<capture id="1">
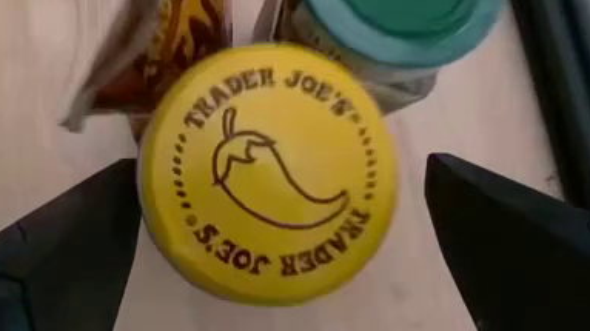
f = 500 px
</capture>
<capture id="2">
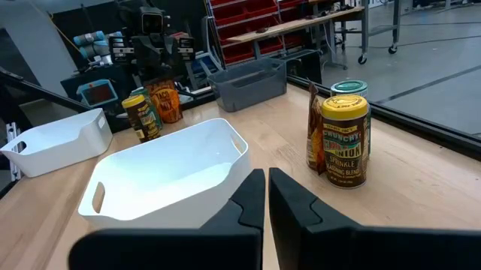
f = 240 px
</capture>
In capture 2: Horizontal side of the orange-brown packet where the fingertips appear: left
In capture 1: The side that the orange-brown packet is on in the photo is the left.
